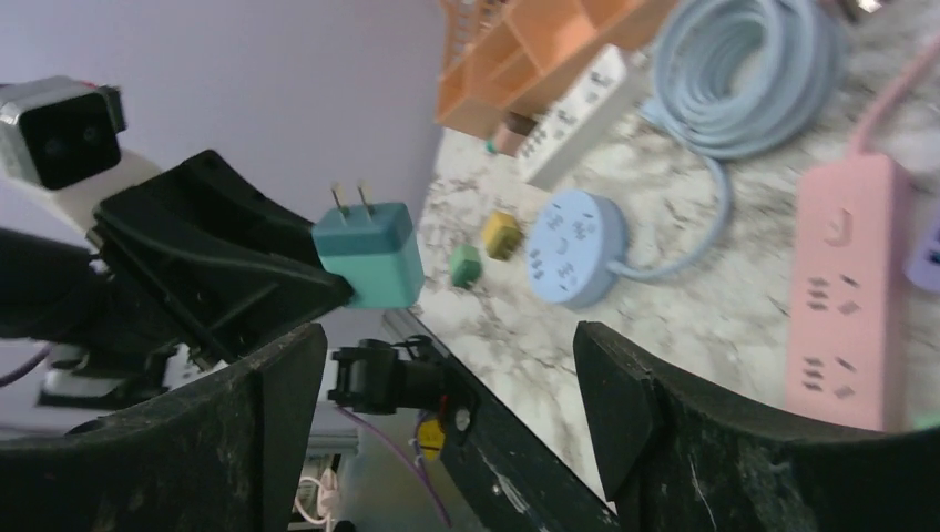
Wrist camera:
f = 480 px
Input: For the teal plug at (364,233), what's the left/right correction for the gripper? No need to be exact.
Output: Left: 4 cm
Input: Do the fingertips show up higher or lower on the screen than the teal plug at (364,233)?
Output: Lower
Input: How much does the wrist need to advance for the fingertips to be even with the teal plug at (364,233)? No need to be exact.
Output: 6 cm
